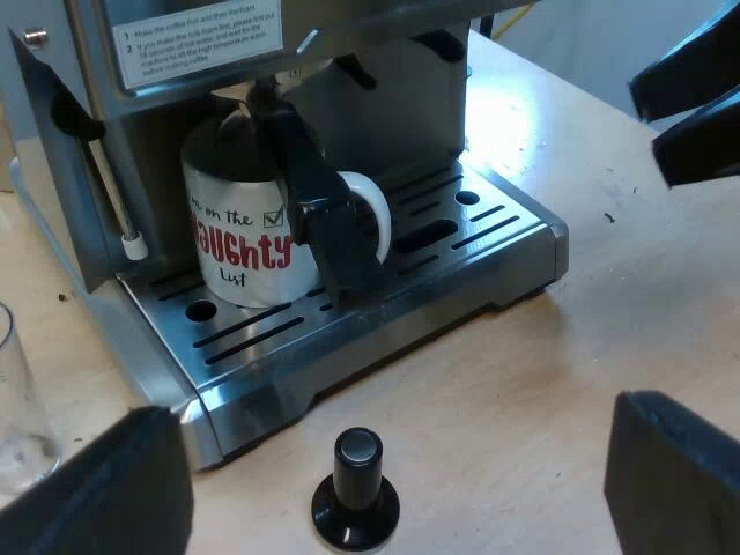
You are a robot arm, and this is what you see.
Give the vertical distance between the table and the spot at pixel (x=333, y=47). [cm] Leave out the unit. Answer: 22.8
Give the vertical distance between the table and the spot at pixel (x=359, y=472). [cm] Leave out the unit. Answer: 6.2
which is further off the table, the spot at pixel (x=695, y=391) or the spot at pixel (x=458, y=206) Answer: spot at pixel (x=458, y=206)
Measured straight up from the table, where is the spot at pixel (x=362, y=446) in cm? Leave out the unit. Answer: 6.8
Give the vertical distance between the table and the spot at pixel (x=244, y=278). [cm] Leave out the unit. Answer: 8.2
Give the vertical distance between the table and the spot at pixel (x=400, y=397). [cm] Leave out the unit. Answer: 0.0
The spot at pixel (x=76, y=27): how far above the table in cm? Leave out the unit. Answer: 25.7
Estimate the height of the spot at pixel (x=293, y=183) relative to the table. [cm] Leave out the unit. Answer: 19.5
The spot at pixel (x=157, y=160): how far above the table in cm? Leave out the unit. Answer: 13.4
